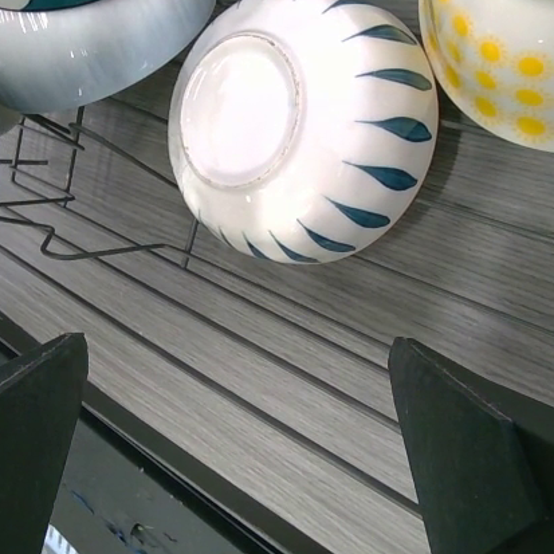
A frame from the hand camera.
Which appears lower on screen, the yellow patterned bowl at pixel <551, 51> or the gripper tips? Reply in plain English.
The gripper tips are lower in the photo.
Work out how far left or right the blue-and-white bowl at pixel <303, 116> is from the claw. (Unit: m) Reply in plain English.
The horizontal offset in the image from the tool tip to the blue-and-white bowl at pixel <303, 116> is 0.022 m right.
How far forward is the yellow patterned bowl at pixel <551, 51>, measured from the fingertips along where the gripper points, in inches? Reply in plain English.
Along the tool axis, the yellow patterned bowl at pixel <551, 51> sits beyond the tool tip by 1.9 in.
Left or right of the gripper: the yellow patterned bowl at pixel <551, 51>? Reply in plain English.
Measured against the claw, the yellow patterned bowl at pixel <551, 51> lies right.
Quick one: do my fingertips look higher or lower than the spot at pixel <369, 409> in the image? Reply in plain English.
The fingertips are higher in the image.
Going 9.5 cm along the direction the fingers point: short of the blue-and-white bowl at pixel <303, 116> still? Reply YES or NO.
NO
